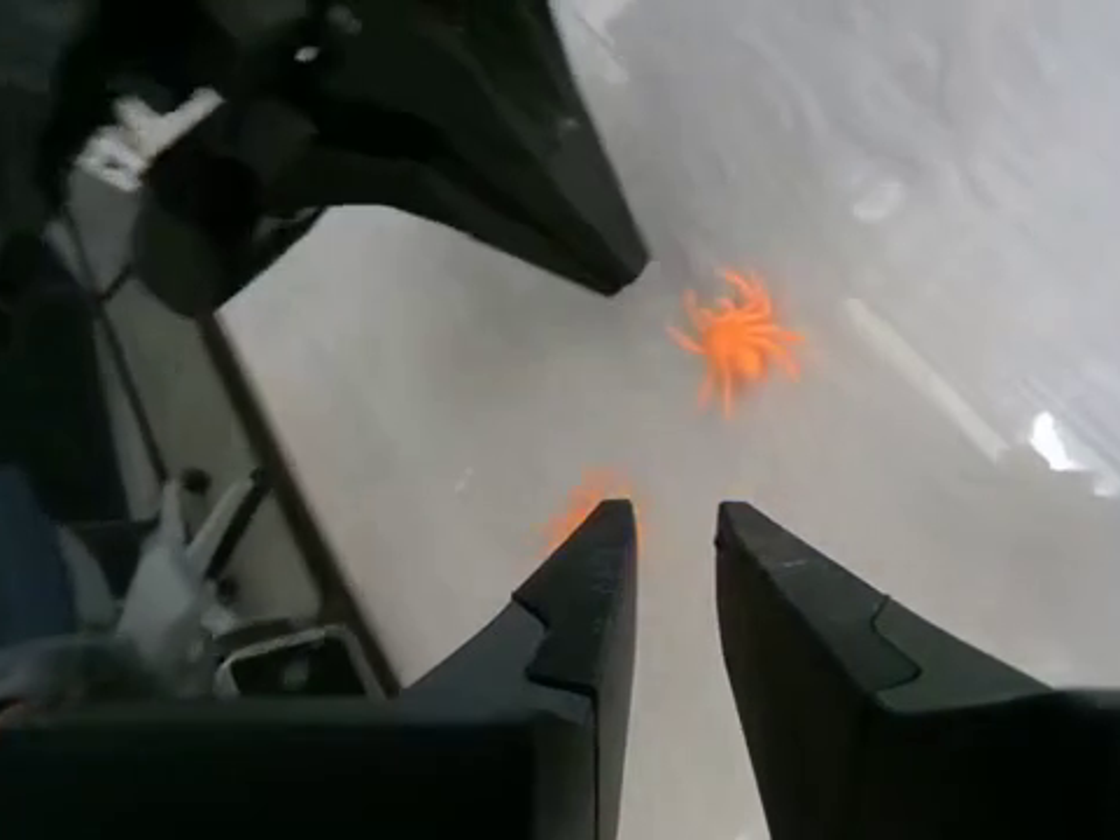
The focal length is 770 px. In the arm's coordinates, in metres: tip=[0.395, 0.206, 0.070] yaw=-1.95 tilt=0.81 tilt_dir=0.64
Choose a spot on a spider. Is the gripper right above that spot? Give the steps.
Spider: pixel (740, 330)
Spot straight below the gripper: (882, 513)
Gap right in the image ~ -0.033 m
Gap up in the image ~ 0.042 m
Image right, in the arm's axes = (cos(yaw), sin(yaw)) = (cos(-1.95), sin(-1.95)) = (-0.370, -0.929)
Image up, in the arm's axes = (-sin(yaw), cos(yaw)) = (0.929, -0.370)
Move = gap right * image right + gap up * image up = -0.033 * (-0.370, -0.929) + 0.042 * (0.929, -0.370) = (0.051, 0.015) m
Target = tip + move = (0.395, 0.206) + (0.051, 0.015) = (0.446, 0.221) m
Distance to move = sqrt(0.051**2 + 0.015**2) = 0.053 m
Lined up (within 0.02 m)? 0.053 >= 0.02, so no
